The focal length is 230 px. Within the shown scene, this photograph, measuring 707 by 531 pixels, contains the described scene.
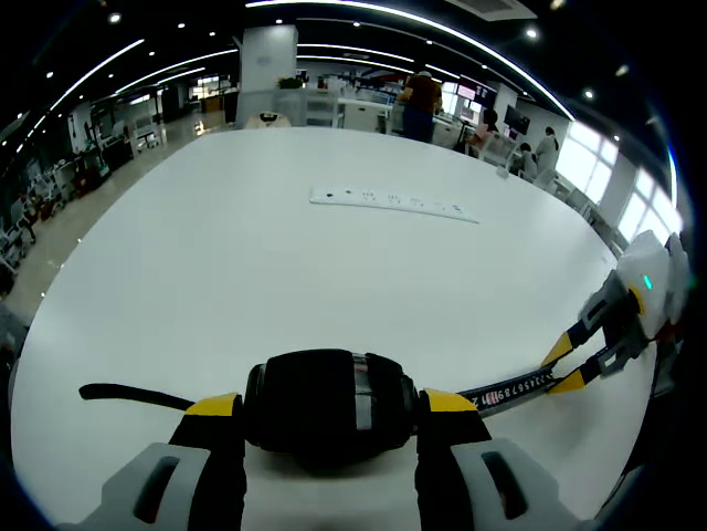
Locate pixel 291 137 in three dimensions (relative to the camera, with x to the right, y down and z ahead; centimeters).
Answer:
(-13.6, -41.1, 57.9)

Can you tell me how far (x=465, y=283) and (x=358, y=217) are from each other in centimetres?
16.2

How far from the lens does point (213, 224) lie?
27.0 centimetres

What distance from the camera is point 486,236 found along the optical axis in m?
0.327

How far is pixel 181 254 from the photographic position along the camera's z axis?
228 millimetres

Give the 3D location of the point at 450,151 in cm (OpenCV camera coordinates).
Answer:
(45.1, -51.8, 75.9)

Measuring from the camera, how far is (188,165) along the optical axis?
42.3cm

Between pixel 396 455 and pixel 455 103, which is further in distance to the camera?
pixel 455 103

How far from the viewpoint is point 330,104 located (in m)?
2.102

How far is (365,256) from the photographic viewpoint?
254 mm

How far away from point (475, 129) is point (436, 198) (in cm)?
287.5

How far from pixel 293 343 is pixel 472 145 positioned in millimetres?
3143

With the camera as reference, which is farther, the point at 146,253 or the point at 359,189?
the point at 359,189

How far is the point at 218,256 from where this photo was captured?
23.2cm

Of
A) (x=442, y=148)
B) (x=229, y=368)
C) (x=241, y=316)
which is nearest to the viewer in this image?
(x=229, y=368)

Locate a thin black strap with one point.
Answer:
[123,392]

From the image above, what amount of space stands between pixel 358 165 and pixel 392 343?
39.6 cm

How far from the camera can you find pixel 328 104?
209.9cm
